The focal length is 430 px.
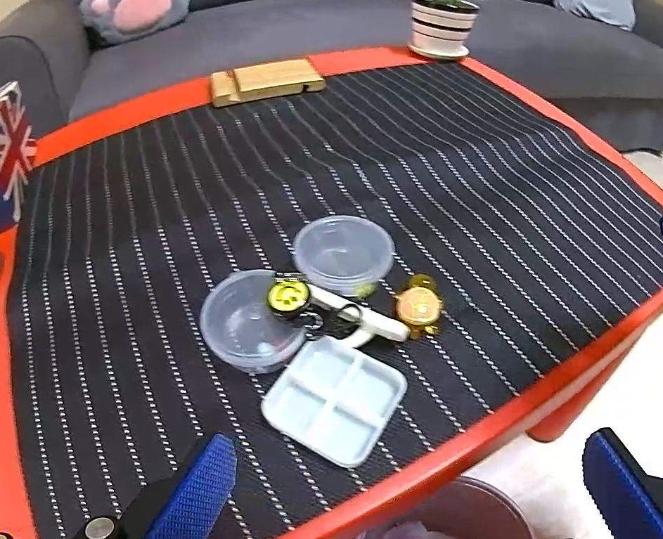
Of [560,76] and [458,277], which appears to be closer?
[458,277]

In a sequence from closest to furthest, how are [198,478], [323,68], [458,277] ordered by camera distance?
[198,478] < [458,277] < [323,68]

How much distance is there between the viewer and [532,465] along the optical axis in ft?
2.06

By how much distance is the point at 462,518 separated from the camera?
0.48m

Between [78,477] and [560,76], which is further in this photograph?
[560,76]

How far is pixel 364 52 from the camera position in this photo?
581 millimetres

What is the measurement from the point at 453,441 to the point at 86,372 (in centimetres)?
22.0

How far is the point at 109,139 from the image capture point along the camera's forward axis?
1.392 feet

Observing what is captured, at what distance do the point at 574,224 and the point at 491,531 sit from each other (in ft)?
1.29

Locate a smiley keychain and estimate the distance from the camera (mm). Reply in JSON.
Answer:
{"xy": [289, 296], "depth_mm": 227}

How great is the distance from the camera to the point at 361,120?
1.406ft

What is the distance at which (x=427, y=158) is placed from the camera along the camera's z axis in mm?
369

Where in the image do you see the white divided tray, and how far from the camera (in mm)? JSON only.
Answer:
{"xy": [335, 394], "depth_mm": 212}

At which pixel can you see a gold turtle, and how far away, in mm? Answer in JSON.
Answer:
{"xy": [419, 306], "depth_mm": 248}

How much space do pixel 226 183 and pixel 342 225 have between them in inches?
5.04

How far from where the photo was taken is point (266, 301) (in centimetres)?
22.7

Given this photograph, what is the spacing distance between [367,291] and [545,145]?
0.952ft

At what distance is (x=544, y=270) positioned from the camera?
286 millimetres

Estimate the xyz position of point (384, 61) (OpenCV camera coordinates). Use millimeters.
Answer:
(64, -294, 556)

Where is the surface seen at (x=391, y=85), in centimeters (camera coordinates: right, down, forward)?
(6.6, -22.7, 49.3)
